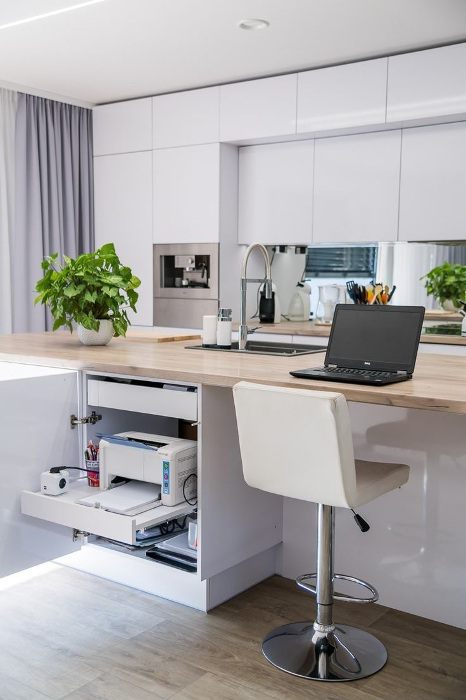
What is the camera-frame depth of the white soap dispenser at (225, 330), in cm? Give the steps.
Edge pixels: (224, 308), (224, 347)
True span across the view ≈ 16.6 cm
Span in the image = 347 - 308 = 39 px
Focal length ≈ 690 px
Distance = focal length * true span / span in the image = 690 * 16.6 / 39 = 293.7 cm
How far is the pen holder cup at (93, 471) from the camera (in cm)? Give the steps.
Edge pixels: (92, 460), (93, 487)
True span across the view ≈ 10.3 cm
Span in the image = sqrt((93 - 92)^2 + (487 - 460)^2) = 27 px
Distance = focal length * true span / span in the image = 690 * 10.3 / 27 = 263.2 cm
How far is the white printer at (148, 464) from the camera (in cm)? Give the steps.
Edge pixels: (99, 461), (197, 475)
True span across the view ≈ 34.5 cm
Span in the image = sqrt((197 - 99)^2 + (475 - 461)^2) = 99 px
Distance = focal length * true span / span in the image = 690 * 34.5 / 99 = 240.5 cm
